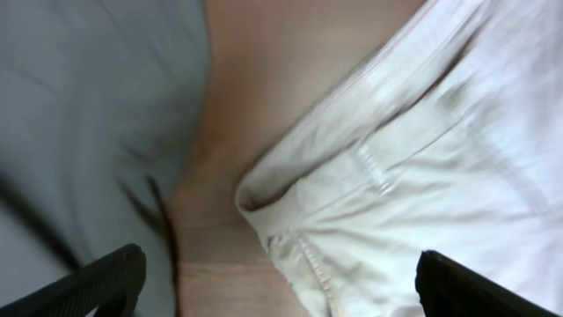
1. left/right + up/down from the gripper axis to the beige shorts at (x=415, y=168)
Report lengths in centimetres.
13.4 to the right and 6.3 down
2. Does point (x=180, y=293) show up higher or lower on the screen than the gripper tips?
lower
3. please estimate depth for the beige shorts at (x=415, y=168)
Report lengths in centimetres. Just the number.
28.8
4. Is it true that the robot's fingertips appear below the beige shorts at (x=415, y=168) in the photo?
yes
